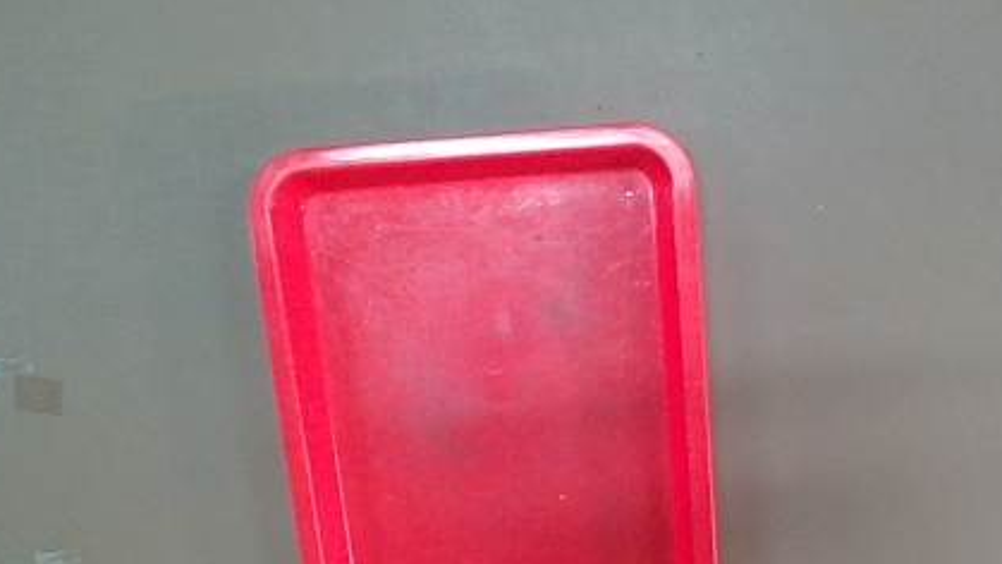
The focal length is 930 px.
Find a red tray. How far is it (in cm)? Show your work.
Location: (481, 302)
Edge pixels: (281, 415), (703, 383)
Size in pixels = √((703 − 281)² + (415 − 383)²) = 423 px
Physical size ≈ 26.2 cm
Depth = focal length × physical size / size in pixels = 930 × 26.2 / 423 = 57.6 cm
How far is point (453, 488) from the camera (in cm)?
60.9
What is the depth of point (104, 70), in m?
0.55
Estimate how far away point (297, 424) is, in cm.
57.4
